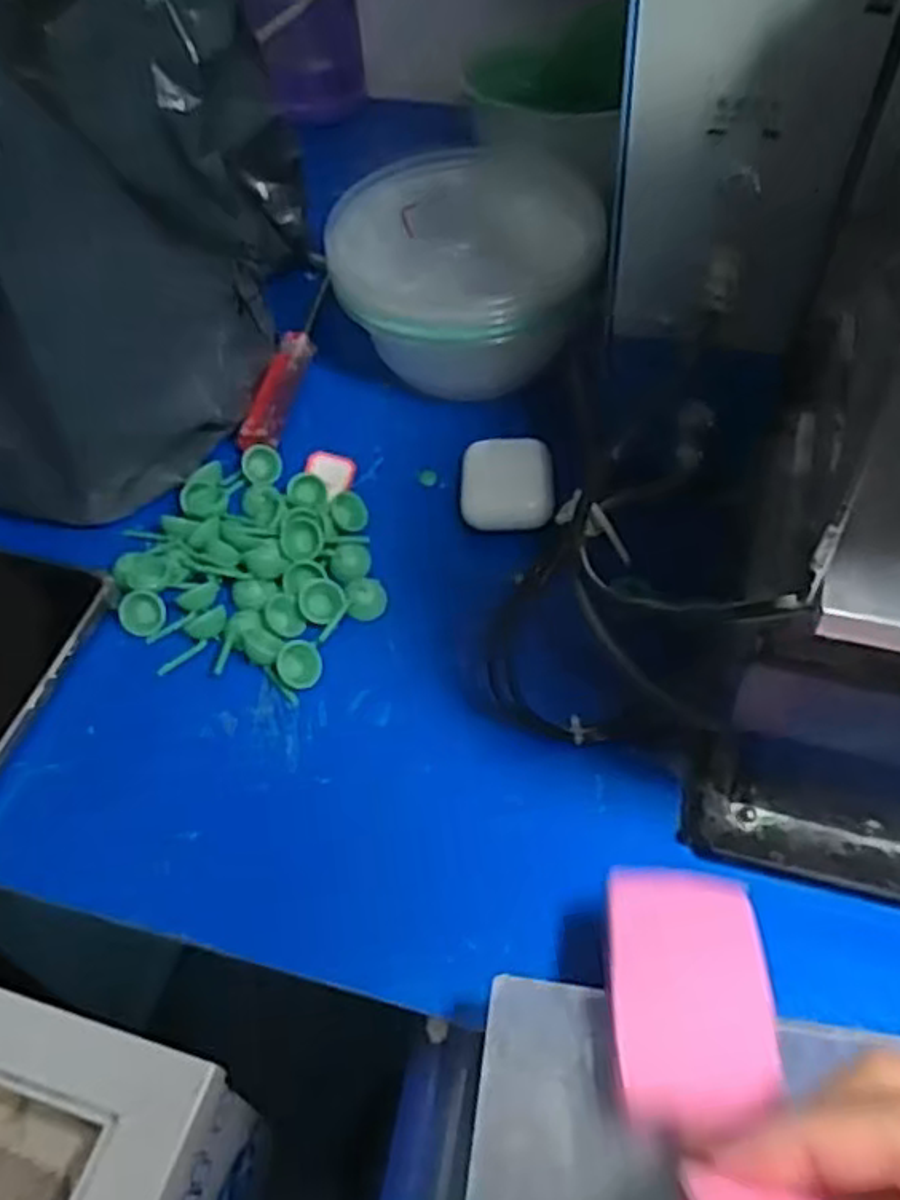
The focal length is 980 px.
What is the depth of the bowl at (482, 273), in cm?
51.8
